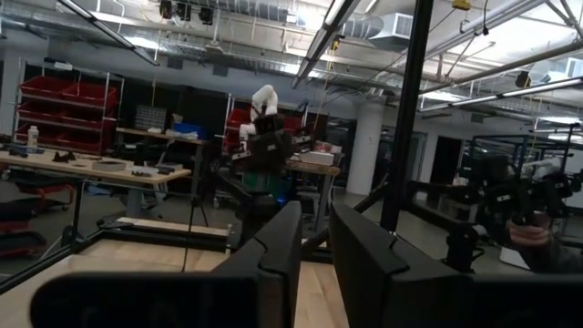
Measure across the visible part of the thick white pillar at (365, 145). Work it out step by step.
Physical size ≈ 40.4 cm
Opposite edges: (353, 144), (377, 147)
Size in the image = √((377 − 353)² + (147 − 144)²) = 24 px
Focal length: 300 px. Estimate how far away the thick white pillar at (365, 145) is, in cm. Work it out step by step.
Depth = focal length × physical size / size in the image = 300 × 40.4 / 24 = 505.0 cm
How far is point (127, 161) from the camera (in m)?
2.59
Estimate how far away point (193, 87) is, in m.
4.76
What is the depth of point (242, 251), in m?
0.07
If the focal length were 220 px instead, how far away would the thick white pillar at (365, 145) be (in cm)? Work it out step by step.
Depth = focal length × physical size / size in the image = 220 × 40.4 / 24 = 370.3 cm
